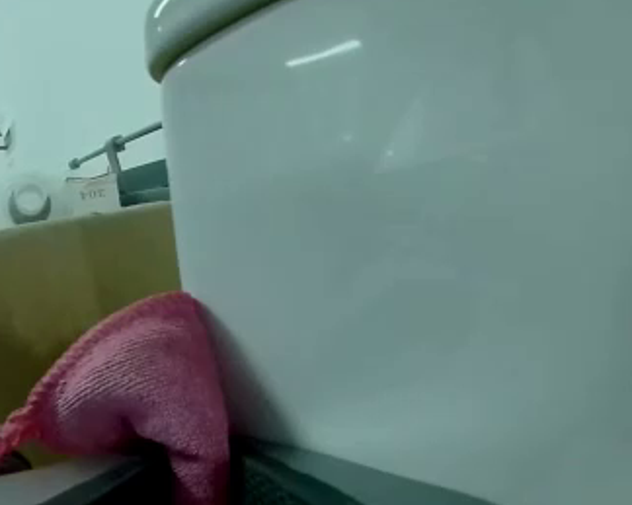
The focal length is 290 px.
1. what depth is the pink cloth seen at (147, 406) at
It's roughly 0.070 m from the lens.
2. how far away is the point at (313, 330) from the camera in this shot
0.073 m from the camera.
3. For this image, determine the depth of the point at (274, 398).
Depth: 0.096 m.
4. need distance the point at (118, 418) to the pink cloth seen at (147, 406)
Approximately 0.013 m.
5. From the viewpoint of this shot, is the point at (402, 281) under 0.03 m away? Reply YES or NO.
NO.
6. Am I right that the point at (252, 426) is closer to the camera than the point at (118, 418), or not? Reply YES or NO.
NO.
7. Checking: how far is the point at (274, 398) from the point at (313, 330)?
It's about 0.041 m.
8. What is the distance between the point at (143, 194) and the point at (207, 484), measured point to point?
Somewhere around 0.287 m.
